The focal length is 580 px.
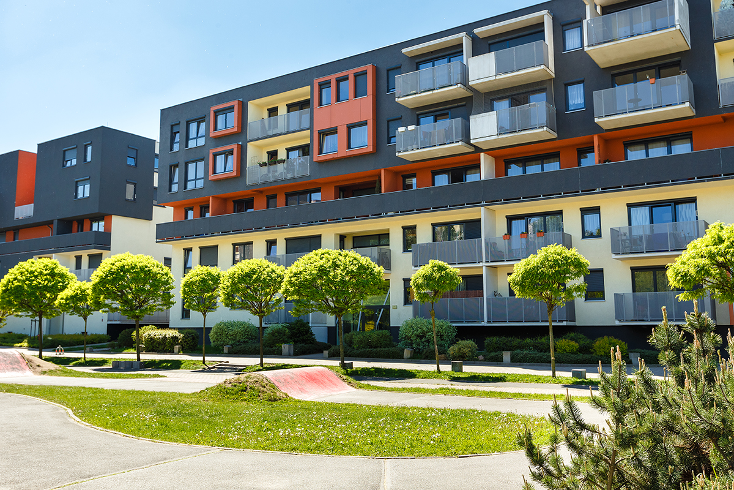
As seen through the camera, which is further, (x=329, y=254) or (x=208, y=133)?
(x=208, y=133)

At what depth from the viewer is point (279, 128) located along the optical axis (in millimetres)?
38500

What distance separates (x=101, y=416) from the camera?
38.3ft

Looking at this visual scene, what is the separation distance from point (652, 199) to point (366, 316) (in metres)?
16.4

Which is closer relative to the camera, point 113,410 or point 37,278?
point 113,410

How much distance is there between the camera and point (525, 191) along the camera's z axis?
28359 mm

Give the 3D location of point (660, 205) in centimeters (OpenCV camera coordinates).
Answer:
(1325, -178, 2614)

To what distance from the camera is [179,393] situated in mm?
16234

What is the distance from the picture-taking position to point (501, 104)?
3064cm

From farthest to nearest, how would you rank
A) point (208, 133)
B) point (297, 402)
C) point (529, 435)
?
point (208, 133), point (297, 402), point (529, 435)

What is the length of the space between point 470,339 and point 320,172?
47.1 feet

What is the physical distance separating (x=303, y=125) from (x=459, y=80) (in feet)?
37.5

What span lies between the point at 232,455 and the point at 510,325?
2142cm

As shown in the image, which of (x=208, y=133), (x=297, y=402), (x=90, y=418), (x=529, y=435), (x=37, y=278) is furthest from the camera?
(x=208, y=133)

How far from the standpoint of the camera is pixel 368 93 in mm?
34625

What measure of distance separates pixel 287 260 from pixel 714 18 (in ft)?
83.5

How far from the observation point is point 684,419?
3.77 m

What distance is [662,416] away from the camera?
385 centimetres

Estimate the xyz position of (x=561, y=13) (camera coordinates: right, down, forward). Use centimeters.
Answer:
(981, -1166, 2914)

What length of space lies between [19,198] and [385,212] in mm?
41115

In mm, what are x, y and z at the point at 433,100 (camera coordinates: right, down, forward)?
(3737, -8036, 32281)

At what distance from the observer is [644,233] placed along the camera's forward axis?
25.3 metres

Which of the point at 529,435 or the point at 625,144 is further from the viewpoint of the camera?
the point at 625,144
